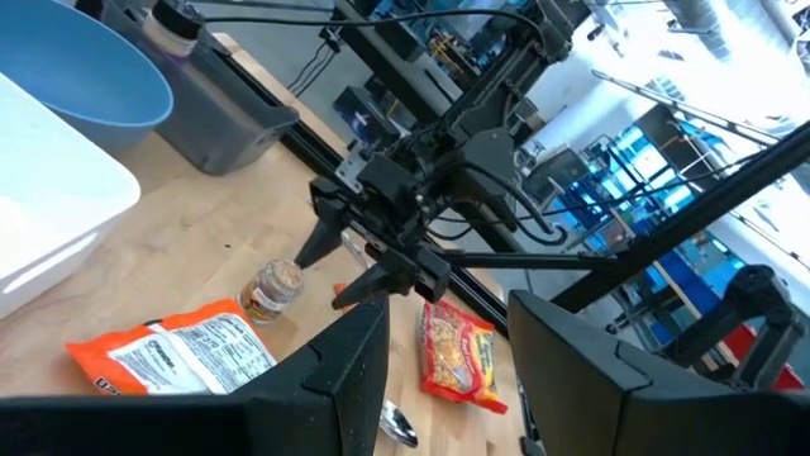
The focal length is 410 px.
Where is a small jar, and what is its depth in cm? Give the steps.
Location: (271, 291)
Edges: (257, 275), (288, 306)
Size in pixels = sqrt((288 - 257)^2 + (306 - 275)^2) = 44 px
Actual size ≈ 3.9 cm
Distance from the camera = focal length * actual size / size in pixels = 410 * 3.9 / 44 = 36.3 cm
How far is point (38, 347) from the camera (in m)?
0.247
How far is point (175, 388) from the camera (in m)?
0.257
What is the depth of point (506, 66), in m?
0.498
